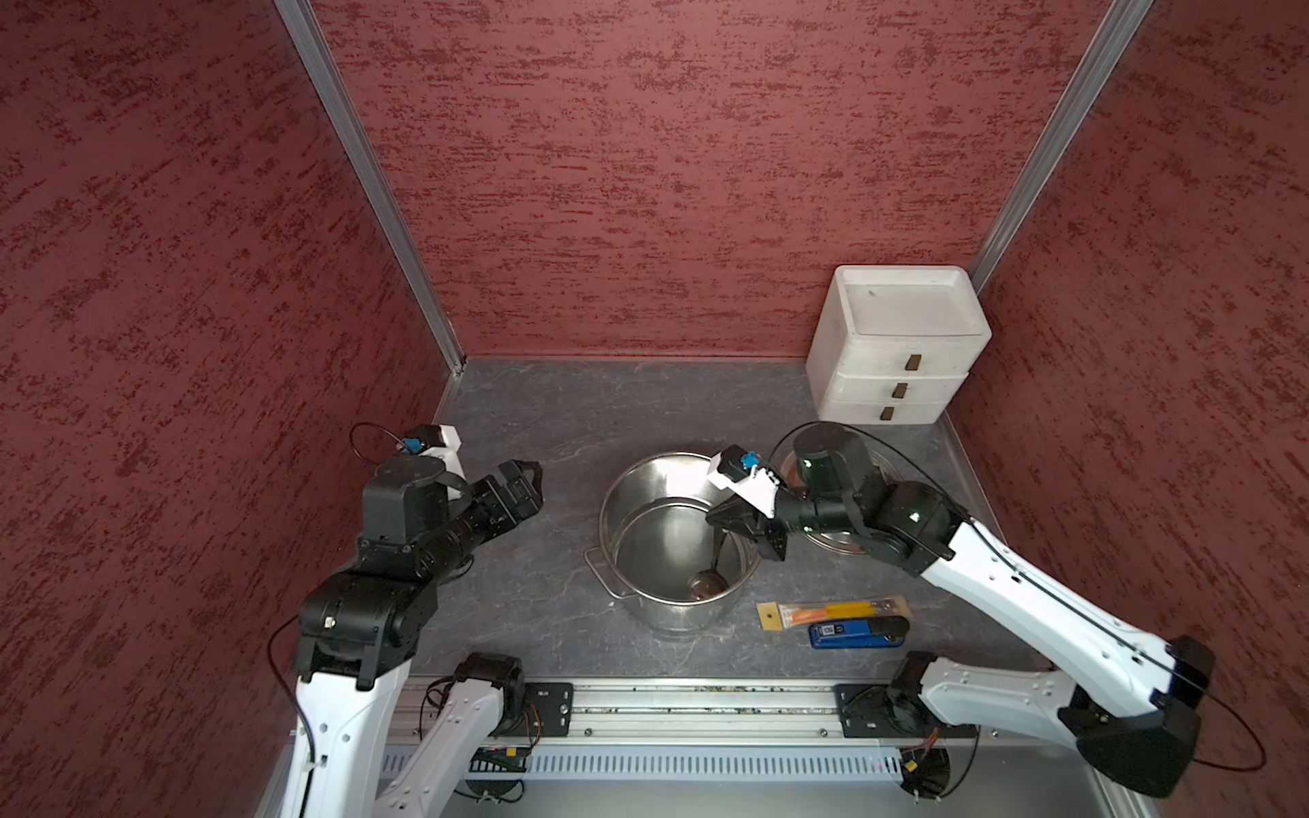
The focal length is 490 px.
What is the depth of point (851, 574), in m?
0.899
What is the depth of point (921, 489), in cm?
50.2
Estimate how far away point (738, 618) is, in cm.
84.1
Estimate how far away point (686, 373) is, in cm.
120.9
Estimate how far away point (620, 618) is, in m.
0.844
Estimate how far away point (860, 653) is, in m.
0.811
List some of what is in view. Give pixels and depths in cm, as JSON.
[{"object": "long metal spoon", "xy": [561, 564], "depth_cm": 90.5}, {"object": "white three-drawer box", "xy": [879, 366], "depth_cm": 98.9}, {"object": "orange packaged tool", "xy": [774, 617], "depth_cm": 83.5}, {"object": "blue box cutter", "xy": [870, 631], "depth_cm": 78.9}]
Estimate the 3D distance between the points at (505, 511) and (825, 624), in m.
0.579
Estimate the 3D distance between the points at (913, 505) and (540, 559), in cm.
66.2
